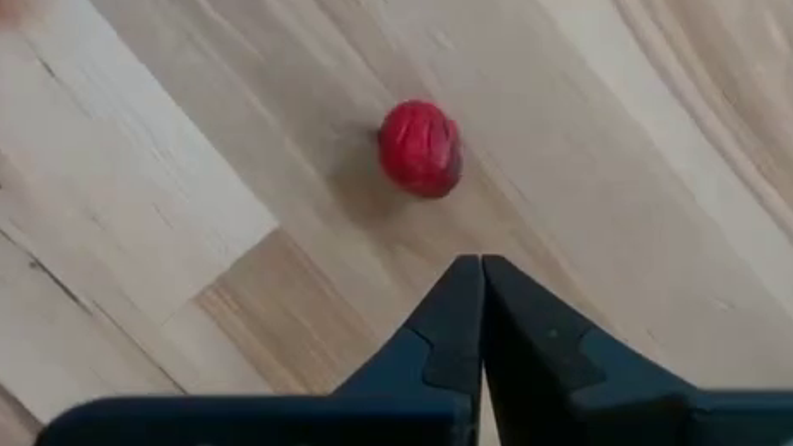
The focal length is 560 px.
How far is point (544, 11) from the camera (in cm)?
14.0
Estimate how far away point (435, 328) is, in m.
0.074
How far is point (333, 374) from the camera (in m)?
0.147
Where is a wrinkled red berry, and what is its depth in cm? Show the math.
Location: (419, 138)
Opposite edges: (420, 102), (420, 196)
Apparent size = 196 - 102 = 94 px
Real size ≈ 2.4 cm
Distance from the camera = focal length · real size / apparent size = 560 · 2.4 / 94 = 14.3 cm
